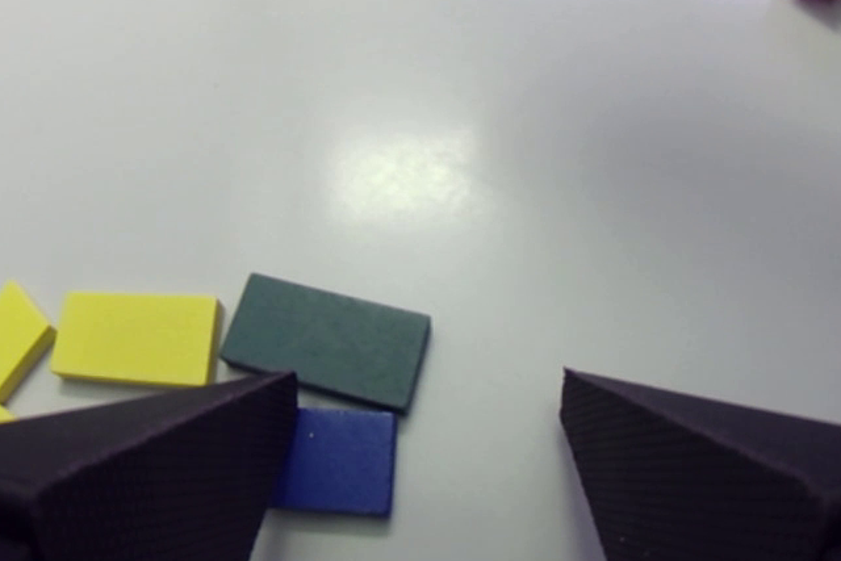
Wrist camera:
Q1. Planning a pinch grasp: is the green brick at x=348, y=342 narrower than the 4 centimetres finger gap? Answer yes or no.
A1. Yes

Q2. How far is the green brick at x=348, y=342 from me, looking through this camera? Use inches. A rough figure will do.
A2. Roughly 5 inches

